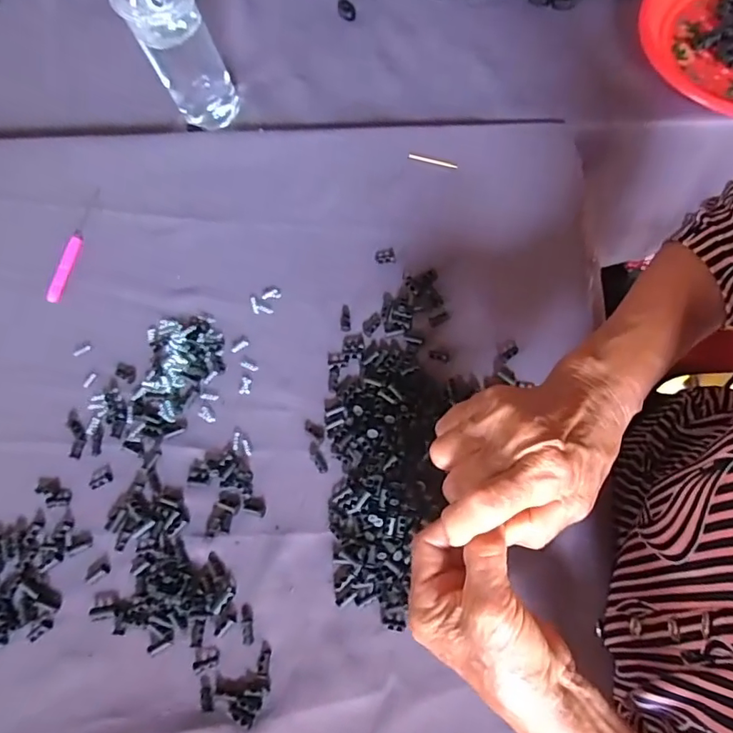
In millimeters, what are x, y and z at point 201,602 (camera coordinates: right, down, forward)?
(-113, 167, 390)

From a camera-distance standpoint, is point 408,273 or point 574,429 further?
point 408,273

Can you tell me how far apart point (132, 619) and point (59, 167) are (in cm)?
41.6

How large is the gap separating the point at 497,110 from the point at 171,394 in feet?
1.32

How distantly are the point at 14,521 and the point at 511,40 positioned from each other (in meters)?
0.63

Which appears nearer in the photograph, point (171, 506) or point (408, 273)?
point (171, 506)

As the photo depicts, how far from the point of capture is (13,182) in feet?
1.80

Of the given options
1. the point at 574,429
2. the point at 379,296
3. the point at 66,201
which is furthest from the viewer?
the point at 66,201

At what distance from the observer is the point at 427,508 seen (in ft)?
1.23

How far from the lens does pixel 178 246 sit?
1.665ft

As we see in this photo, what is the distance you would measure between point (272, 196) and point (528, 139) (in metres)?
0.25

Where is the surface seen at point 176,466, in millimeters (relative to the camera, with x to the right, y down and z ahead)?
(-144, 77, 432)

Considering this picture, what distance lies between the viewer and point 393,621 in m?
0.37

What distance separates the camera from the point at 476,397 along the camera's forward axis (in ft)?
0.98

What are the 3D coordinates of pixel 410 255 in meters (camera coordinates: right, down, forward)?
(0.041, -0.096, 0.472)

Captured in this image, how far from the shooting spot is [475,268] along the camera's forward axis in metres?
0.46

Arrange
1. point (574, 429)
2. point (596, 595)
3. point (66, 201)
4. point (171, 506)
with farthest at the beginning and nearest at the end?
point (66, 201)
point (171, 506)
point (596, 595)
point (574, 429)

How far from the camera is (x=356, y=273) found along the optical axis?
1.553 feet

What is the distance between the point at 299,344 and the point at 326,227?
0.369 ft

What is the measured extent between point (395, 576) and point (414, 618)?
0.09 m

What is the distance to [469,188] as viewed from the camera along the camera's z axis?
49.7 cm

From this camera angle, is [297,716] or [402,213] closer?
[297,716]

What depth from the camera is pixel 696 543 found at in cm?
26.7
